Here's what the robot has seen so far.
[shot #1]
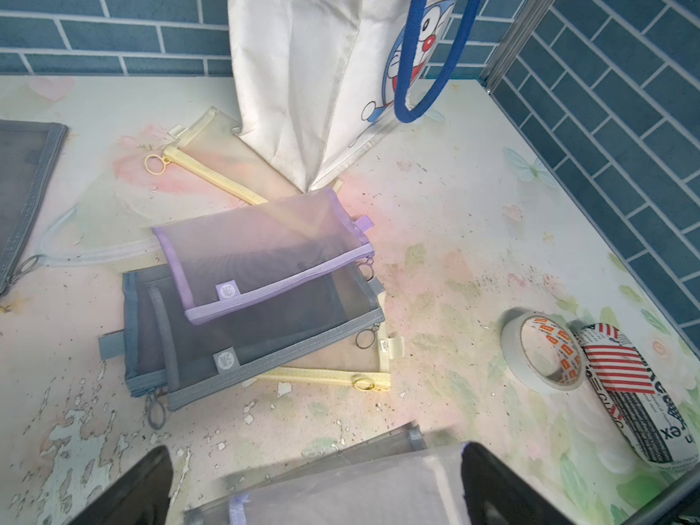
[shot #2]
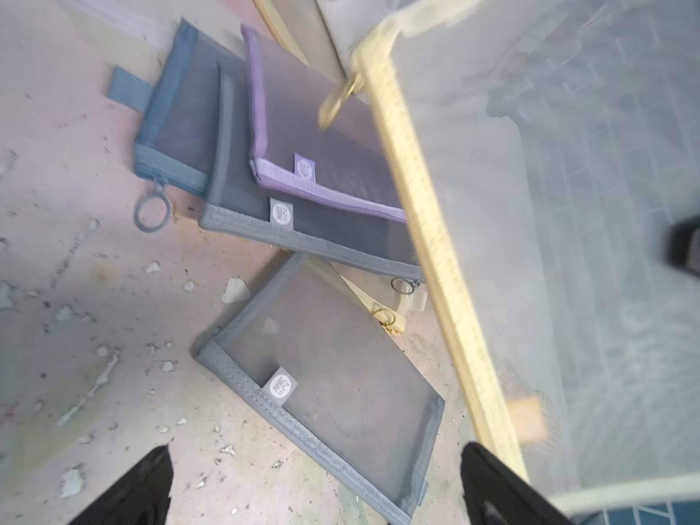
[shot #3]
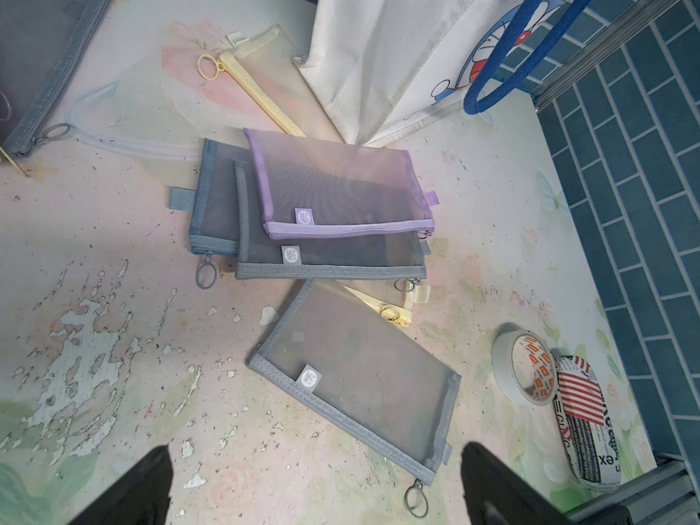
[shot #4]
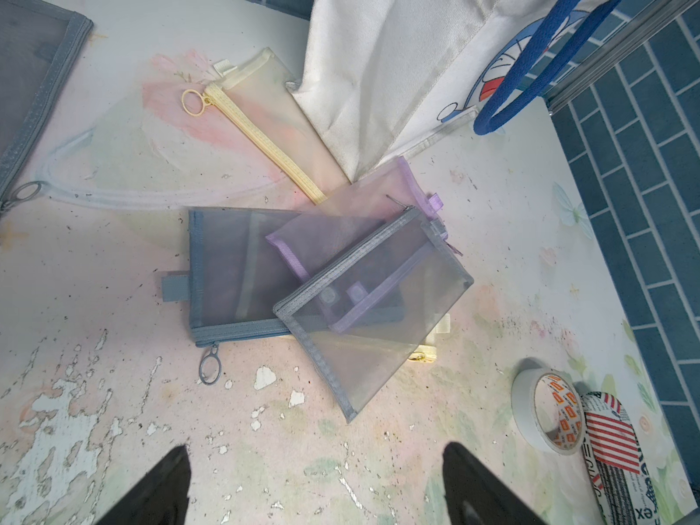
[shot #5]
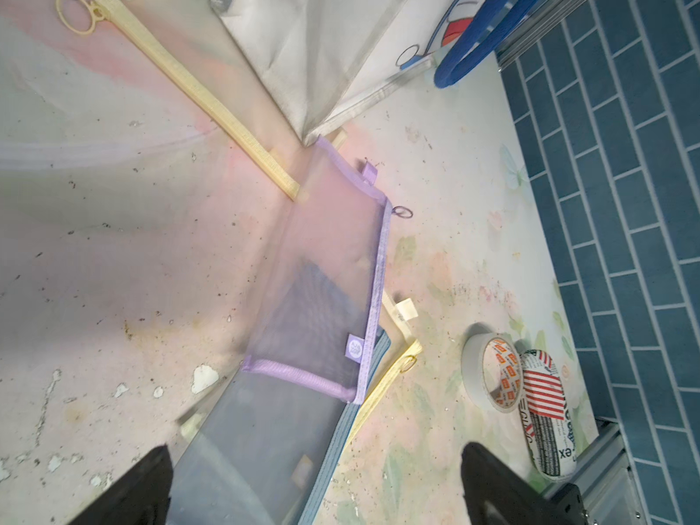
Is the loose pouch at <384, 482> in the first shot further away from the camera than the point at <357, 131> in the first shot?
No
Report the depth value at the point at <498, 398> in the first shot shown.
0.356 metres or so.
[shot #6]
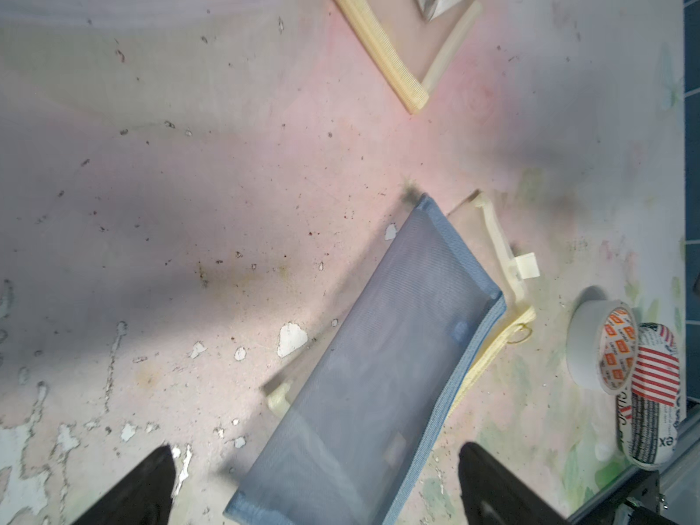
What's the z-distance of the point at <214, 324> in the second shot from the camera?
0.188 metres from the camera.
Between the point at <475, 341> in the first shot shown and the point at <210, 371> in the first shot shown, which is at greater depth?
The point at <475, 341> in the first shot shown lies farther out.
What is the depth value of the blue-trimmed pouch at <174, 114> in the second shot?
0.195 metres from the camera.
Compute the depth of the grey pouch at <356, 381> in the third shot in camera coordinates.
About 0.308 metres.
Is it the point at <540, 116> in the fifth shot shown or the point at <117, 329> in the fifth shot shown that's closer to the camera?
Pretty sure it's the point at <117, 329> in the fifth shot shown.
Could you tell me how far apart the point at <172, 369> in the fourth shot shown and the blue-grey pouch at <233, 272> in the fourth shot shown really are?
Best guess: 0.095 metres.
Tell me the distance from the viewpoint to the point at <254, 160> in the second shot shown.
About 0.203 metres from the camera.
